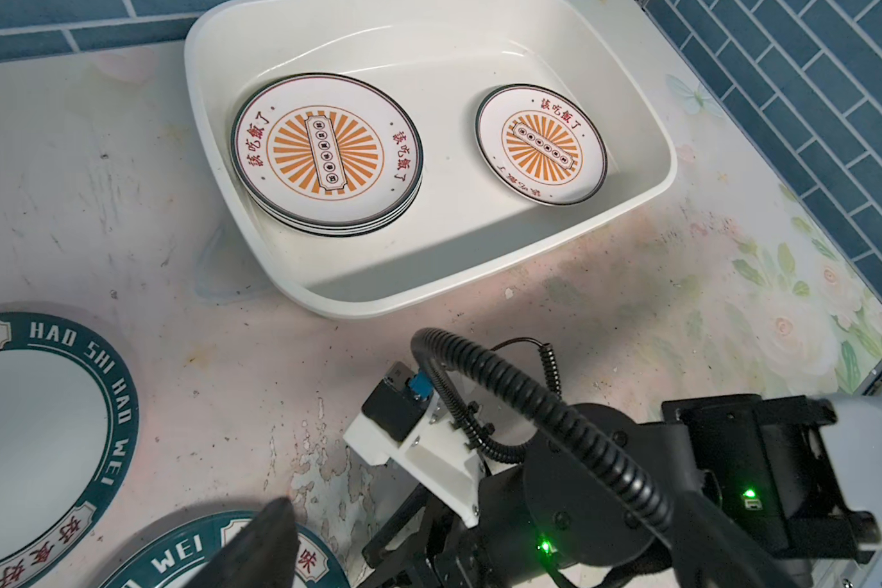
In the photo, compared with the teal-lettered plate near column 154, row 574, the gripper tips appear higher.
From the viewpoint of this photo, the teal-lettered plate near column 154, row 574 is 28.3 centimeters away.
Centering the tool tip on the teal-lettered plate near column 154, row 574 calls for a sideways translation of 21.4 centimeters left.
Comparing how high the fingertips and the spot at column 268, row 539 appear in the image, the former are higher.
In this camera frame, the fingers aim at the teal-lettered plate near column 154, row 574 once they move down.
